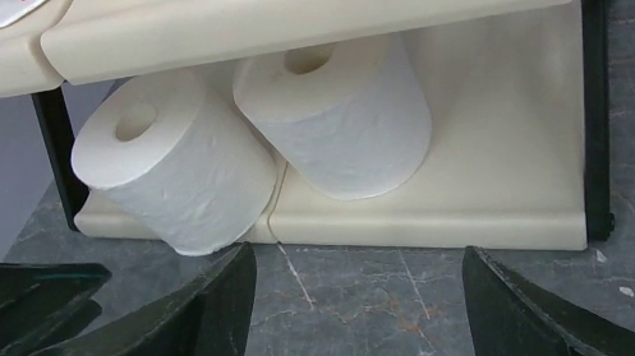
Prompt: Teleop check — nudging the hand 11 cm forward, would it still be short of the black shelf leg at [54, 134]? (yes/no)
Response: yes

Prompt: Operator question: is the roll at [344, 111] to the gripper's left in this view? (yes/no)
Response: yes

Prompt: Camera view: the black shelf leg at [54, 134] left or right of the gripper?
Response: left

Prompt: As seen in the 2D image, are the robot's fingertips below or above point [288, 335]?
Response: above

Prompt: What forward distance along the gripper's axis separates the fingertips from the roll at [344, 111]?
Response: 6.3 in

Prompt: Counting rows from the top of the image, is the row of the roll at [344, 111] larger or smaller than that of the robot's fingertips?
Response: smaller

